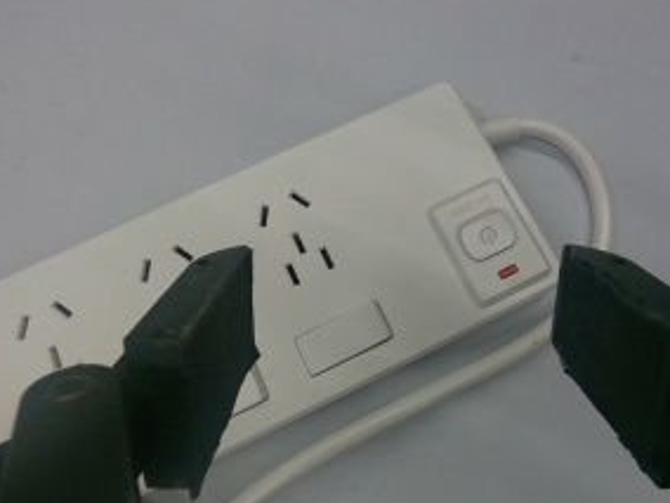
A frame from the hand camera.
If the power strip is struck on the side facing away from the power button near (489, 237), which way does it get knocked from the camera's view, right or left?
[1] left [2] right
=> [2] right
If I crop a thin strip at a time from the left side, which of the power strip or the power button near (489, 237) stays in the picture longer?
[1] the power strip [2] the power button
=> [2] the power button
